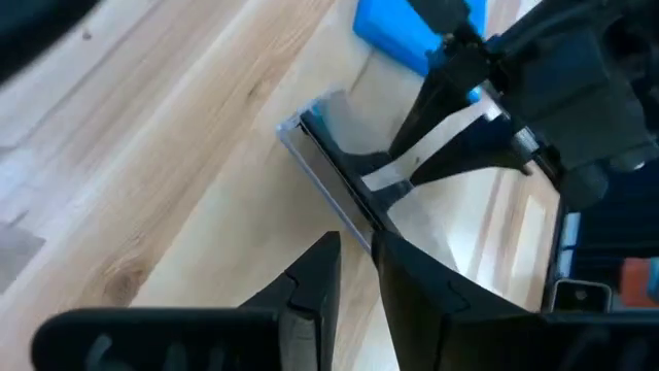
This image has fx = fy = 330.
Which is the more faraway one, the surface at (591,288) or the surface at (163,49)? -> the surface at (591,288)
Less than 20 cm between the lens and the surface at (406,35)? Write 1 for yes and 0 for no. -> 0
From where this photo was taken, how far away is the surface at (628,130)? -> roughly 13.7 cm
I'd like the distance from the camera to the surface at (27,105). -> roughly 14.8 cm
